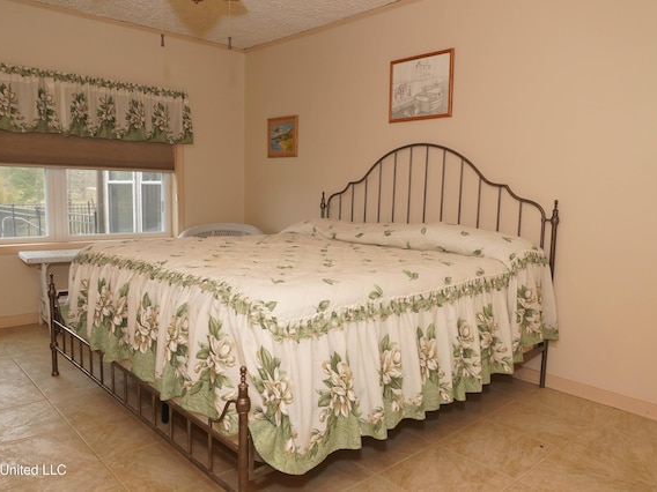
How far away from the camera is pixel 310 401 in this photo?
157 cm

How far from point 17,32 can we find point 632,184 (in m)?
4.13

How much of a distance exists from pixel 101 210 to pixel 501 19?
3.41 meters

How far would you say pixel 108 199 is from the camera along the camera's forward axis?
4363mm

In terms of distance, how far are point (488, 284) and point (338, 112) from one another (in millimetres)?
2193

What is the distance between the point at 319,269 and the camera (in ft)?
6.78

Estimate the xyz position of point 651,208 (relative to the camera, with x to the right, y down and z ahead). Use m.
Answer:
(1.60, -0.19, 2.48)

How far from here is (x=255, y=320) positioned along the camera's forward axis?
1.57m

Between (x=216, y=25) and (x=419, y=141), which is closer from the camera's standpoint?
(x=419, y=141)

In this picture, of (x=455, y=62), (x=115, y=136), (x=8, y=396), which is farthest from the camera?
(x=115, y=136)

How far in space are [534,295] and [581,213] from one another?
53 cm

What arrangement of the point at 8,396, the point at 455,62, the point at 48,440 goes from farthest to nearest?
the point at 455,62, the point at 8,396, the point at 48,440

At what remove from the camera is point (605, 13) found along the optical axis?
2587 millimetres

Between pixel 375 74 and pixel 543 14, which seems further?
pixel 375 74

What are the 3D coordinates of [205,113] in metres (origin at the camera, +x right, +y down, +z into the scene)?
(-1.14, -1.23, 4.71)

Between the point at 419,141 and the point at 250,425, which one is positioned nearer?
the point at 250,425

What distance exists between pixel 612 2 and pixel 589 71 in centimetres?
34

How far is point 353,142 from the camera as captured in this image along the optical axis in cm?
395

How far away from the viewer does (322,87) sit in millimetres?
4189

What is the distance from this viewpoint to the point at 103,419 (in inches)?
96.0

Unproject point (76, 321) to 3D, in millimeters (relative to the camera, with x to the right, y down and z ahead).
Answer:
(-1340, 404, 2721)

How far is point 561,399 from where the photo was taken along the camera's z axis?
9.08 feet

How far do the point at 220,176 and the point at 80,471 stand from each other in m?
3.26
